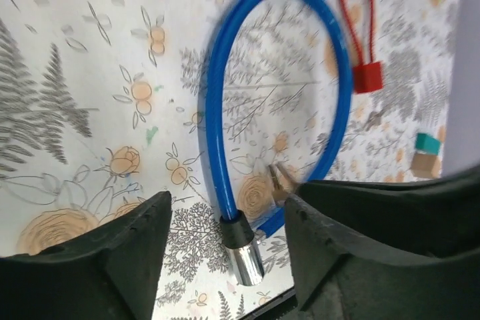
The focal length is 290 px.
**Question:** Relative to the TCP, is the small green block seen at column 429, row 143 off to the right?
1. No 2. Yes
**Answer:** 2. Yes

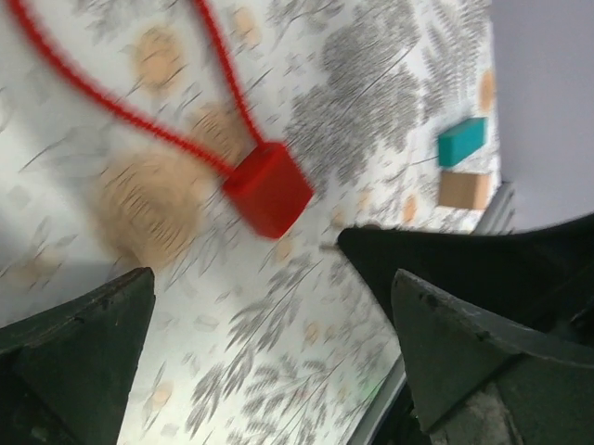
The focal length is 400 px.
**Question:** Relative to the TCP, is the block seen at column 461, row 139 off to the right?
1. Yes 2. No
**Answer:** 1. Yes

